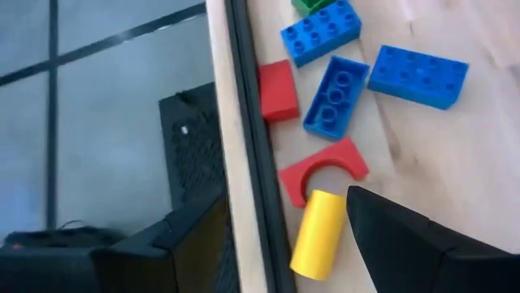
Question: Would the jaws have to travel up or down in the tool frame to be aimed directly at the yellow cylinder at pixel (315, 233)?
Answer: You'd move down.

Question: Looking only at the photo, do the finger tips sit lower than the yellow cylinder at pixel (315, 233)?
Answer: No.

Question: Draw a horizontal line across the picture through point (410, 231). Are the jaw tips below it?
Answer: No.

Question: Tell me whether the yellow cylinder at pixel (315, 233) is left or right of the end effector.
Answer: Looks like right.

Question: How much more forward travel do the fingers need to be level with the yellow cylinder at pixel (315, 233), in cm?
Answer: Still 5.9 cm.

